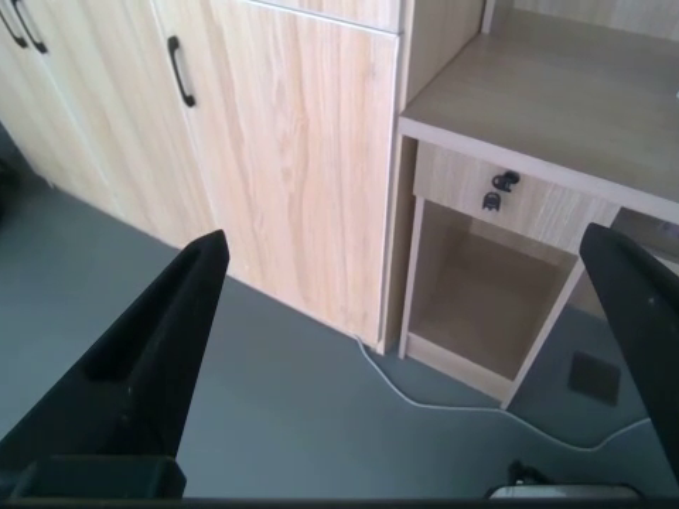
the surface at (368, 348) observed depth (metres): 1.157
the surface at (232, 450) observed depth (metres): 1.025
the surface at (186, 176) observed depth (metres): 1.015
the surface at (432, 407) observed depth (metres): 1.055
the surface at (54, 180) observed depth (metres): 1.393
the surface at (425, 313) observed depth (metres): 1.086
